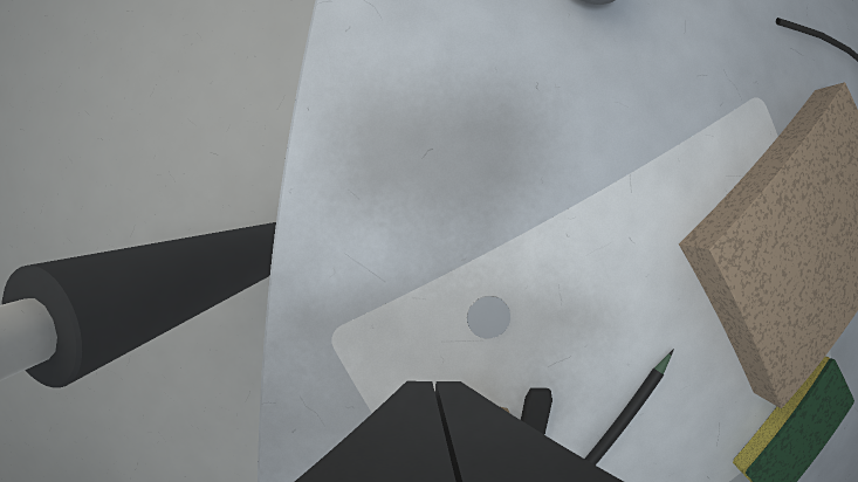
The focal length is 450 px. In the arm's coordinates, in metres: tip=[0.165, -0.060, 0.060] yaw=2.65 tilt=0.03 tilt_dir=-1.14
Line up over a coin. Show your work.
Coin: pixel (488, 317)
Where the gripper would land: (423, 295)
Error right in the image ≈ 0.037 m
Error up in the image ≈ -0.012 m
Image right, in the arm's axes = (cos(yaw), sin(yaw)) = (cos(2.65), sin(2.65)) = (-0.882, 0.472)
Image up, in the arm's axes = (-sin(yaw), cos(yaw)) = (-0.472, -0.882)
Move = error right · image right + error up · image up = 0.037 · (-0.882, 0.472) + (-0.012) · (-0.472, -0.882) = (-0.027, 0.028) m
Target = tip + move = (0.165, -0.060) + (-0.027, 0.028) = (0.138, -0.032) m
Distance to move = √((-0.027)² + 0.028²) = 0.039 m
Lined up before moving (within 0.02 m)? 0.039 ≥ 0.02, so no
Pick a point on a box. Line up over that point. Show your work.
Box: pixel (797, 245)
Where the gripper would land: (423, 295)
Error right in the image ≈ 0.236 m
Error up in the image ≈ 0.033 m
Image right, in the arm's axes = (cos(yaw), sin(yaw)) = (cos(2.65), sin(2.65)) = (-0.882, 0.472)
Image up, in the arm's axes = (-sin(yaw), cos(yaw)) = (-0.472, -0.882)
Move = error right · image right + error up · image up = 0.236 · (-0.882, 0.472) + 0.033 · (-0.472, -0.882) = (-0.224, 0.082) m
Target = tip + move = (0.165, -0.060) + (-0.224, 0.082) = (-0.059, 0.022) m
Distance to move = √((-0.224)² + 0.082²) = 0.239 m
Lined up before moving (within 0.02 m)? 0.239 ≥ 0.02, so no
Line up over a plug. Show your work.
Plug: pixel (537, 408)
Where the gripper would land: (423, 295)
Error right in the image ≈ 0.070 m
Error up in the image ≈ -0.067 m
Image right, in the arm's axes = (cos(yaw), sin(yaw)) = (cos(2.65), sin(2.65)) = (-0.882, 0.472)
Image up, in the arm's axes = (-sin(yaw), cos(yaw)) = (-0.472, -0.882)
Move = error right · image right + error up · image up = 0.070 · (-0.882, 0.472) + (-0.067) · (-0.472, -0.882) = (-0.030, 0.092) m
Target = tip + move = (0.165, -0.060) + (-0.030, 0.092) = (0.135, 0.032) m
Distance to move = √((-0.030)² + 0.092²) = 0.097 m
Lined up before moving (within 0.02 m)? 0.097 ≥ 0.02, so no
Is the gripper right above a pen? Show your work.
Pen: pixel (629, 411)
Where the gripper would land: (423, 295)
Error right in the image ≈ 0.133 m
Error up in the image ≈ -0.074 m
Image right, in the arm's axes = (cos(yaw), sin(yaw)) = (cos(2.65), sin(2.65)) = (-0.882, 0.472)
Image up, in the arm's axes = (-sin(yaw), cos(yaw)) = (-0.472, -0.882)
Move = error right · image right + error up · image up = 0.133 · (-0.882, 0.472) + (-0.074) · (-0.472, -0.882) = (-0.082, 0.128) m
Target = tip + move = (0.165, -0.060) + (-0.082, 0.128) = (0.083, 0.068) m
Distance to move = √((-0.082)² + 0.128²) = 0.152 m
Lined up (within 0.02 m)? 0.152 ≥ 0.02, so no
